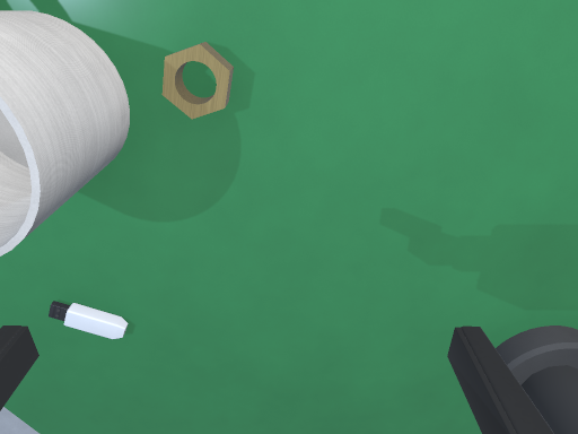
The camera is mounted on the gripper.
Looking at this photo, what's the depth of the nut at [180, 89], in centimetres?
about 20.8 centimetres
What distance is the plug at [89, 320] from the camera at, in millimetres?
about 281 millimetres
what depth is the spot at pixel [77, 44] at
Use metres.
about 0.190 metres
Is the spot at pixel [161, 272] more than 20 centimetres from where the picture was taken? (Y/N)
Y
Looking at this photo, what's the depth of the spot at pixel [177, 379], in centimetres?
about 32.3 centimetres
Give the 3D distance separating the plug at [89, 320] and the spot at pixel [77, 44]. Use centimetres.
about 18.3 centimetres
